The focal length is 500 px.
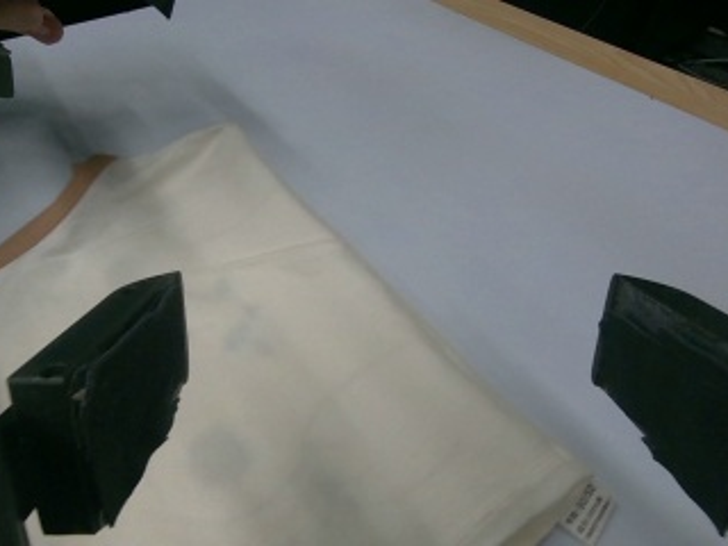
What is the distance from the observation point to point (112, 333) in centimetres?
6.7

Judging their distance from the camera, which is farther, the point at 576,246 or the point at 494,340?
the point at 576,246

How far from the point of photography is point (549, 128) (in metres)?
0.332

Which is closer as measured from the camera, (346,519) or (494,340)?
(346,519)

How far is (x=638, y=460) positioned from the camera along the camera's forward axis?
7.29 inches

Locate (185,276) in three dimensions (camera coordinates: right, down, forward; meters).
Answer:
(-0.089, 0.002, 0.241)

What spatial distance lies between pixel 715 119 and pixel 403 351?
0.336 metres

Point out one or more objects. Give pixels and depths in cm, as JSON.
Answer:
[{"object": "small white label", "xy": [588, 513], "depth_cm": 17.3}, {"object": "cloth", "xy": [235, 376], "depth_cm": 20.5}]

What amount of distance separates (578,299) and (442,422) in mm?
93

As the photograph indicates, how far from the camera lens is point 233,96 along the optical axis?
0.361m

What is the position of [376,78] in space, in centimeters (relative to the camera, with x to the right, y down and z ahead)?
(0.9, -14.9, 38.0)

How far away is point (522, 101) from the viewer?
1.169ft

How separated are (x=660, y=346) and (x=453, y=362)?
0.440 feet

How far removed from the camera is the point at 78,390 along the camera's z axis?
59mm

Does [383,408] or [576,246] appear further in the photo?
[576,246]

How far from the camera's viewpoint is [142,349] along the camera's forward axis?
73 mm

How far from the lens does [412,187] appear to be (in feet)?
0.947

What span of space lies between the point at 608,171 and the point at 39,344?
0.317 m
